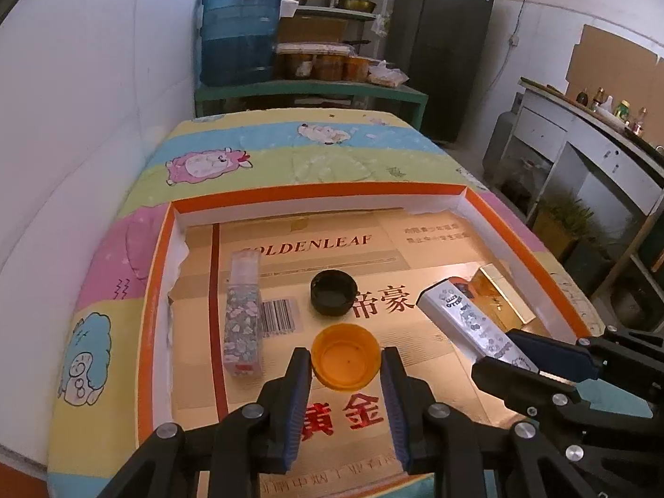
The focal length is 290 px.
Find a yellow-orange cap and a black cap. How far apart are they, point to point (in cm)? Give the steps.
Yellow-orange cap: pixel (346, 354), depth ≈ 12.4 cm
Black cap: pixel (333, 288), depth ≈ 19.0 cm
Difference across the image ≈ 2.9 cm
Depth difference = 19.0 − 12.4 = 6.6 cm
Total distance = √(difference across the image² + depth difference²) = √(2.9² + 6.6²) = 7.2 cm
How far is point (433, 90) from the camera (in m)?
1.68
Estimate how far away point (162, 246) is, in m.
0.18
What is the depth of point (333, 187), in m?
0.25
